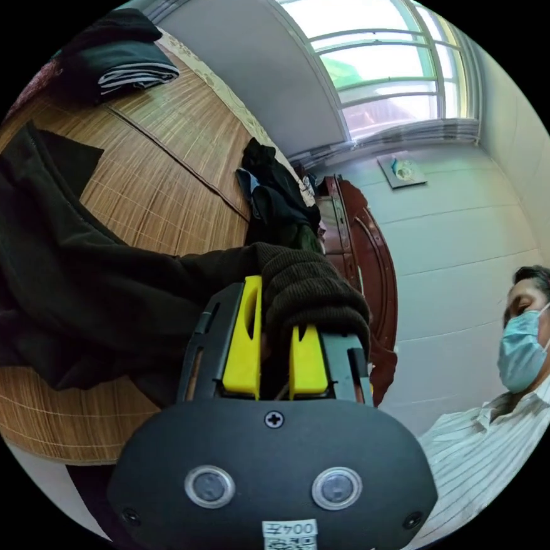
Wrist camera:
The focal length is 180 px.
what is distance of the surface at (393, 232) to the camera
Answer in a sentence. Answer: From where the picture was taken, the surface at (393, 232) is about 5.4 ft away.
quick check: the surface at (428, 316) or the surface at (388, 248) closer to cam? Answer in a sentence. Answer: Comparing how far the surface at (428, 316) and the surface at (388, 248) are from the camera, the nearer is the surface at (428, 316).
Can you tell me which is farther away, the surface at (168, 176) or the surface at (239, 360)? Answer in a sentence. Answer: Between the surface at (168, 176) and the surface at (239, 360), the greater distance from the camera belongs to the surface at (168, 176).
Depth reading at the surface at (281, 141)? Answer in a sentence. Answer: The camera sees the surface at (281, 141) at a depth of 6.5 ft.
